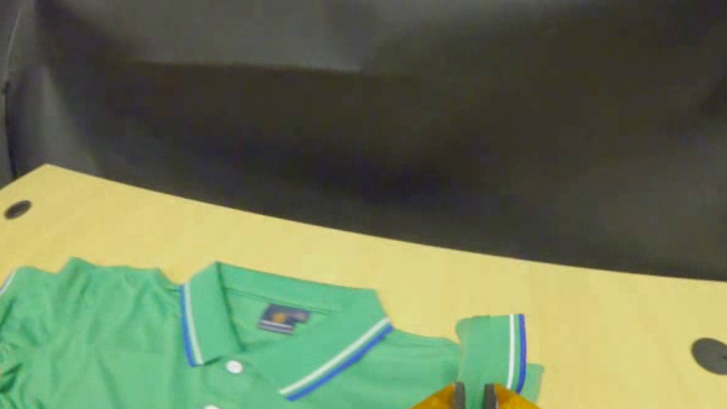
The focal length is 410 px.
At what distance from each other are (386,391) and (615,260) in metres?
0.300

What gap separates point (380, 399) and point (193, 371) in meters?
0.131

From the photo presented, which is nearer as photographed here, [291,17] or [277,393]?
[277,393]

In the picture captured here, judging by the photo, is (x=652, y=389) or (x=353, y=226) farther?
(x=353, y=226)

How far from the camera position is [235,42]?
1.258ft

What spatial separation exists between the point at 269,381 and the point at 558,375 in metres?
0.198

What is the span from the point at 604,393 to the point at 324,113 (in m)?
0.374

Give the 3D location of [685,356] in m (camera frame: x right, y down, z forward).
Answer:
(0.253, 0.147, 0.220)

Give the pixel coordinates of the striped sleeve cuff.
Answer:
(495, 351)

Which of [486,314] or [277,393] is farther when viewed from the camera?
[486,314]

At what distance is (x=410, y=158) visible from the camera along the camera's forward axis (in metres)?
0.387

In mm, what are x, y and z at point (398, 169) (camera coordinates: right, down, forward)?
(34, -40, 399)

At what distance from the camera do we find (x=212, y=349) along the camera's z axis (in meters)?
0.249

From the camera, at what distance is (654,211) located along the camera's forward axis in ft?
1.028

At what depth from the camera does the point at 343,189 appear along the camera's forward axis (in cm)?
43.5

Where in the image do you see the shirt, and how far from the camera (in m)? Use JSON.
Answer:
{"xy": [184, 403], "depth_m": 0.206}

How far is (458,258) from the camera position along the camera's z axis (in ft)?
1.241

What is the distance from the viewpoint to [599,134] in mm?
304

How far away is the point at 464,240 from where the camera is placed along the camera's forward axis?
415mm
